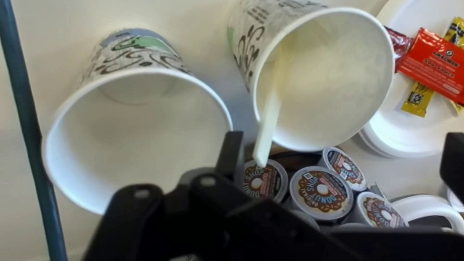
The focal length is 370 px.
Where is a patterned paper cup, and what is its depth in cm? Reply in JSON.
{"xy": [142, 123], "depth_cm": 26.3}
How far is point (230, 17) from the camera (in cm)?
27.4
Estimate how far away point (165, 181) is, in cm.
21.4
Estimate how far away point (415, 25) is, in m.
0.350
